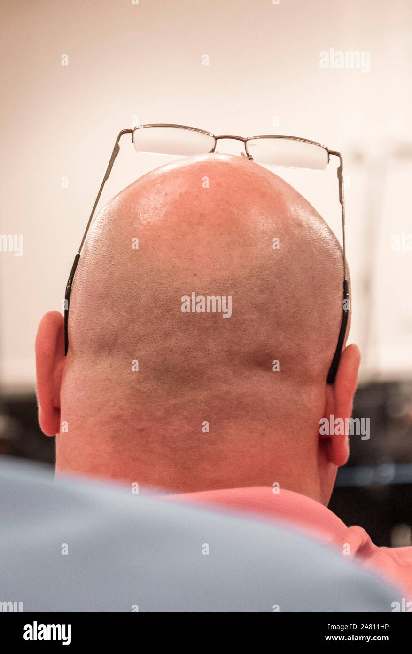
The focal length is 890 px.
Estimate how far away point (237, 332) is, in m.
0.433
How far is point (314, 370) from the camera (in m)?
0.457
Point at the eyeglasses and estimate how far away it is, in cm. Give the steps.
Position in the image: (252, 152)
Edges: (112, 156), (343, 203)
Size in the image = sqrt((343 - 112)**2 + (203 - 156)**2) = 236 px
True size ~ 15.1 cm
Distance = focal length * true size / size in the image = 890 * 15.1 / 236 = 56.9 cm
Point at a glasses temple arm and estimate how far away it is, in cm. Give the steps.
Position in the image: (346, 290)
Edges: (333, 382), (341, 154)
Size in the image = sqrt((341 - 333)**2 + (382 - 154)**2) = 228 px
True size ~ 12.0 cm
Distance = focal length * true size / size in the image = 890 * 12.0 / 228 = 46.8 cm
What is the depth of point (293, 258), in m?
0.445
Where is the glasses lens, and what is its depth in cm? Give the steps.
Position in the image: (288, 153)
Edges: (246, 147), (328, 159)
Size in the image = sqrt((328 - 246)**2 + (159 - 147)**2) = 83 px
True size ~ 5.4 cm
Distance = focal length * true size / size in the image = 890 * 5.4 / 83 = 57.9 cm
